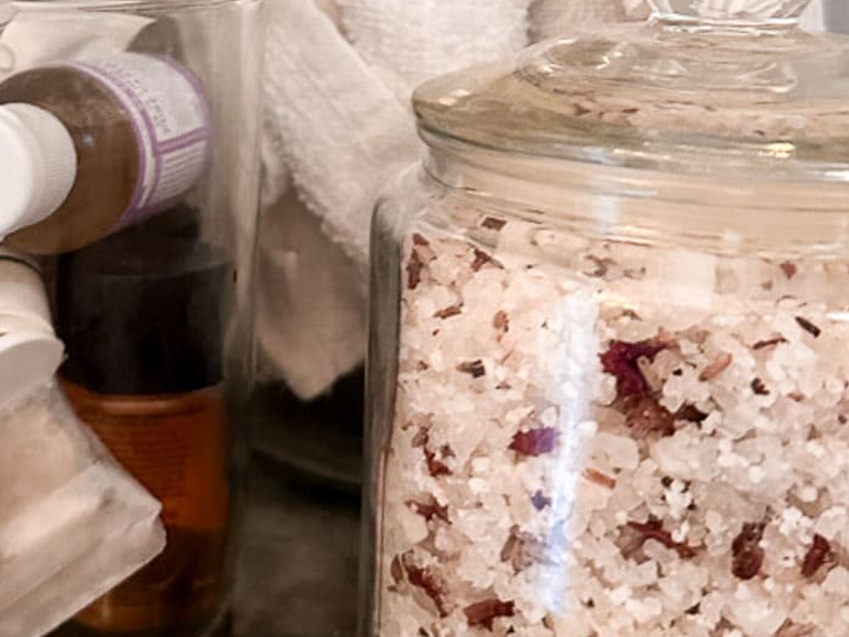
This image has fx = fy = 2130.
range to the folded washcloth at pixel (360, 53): 22.4 in.
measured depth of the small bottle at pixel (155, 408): 20.2 in.
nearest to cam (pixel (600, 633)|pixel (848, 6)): Pixel (600, 633).
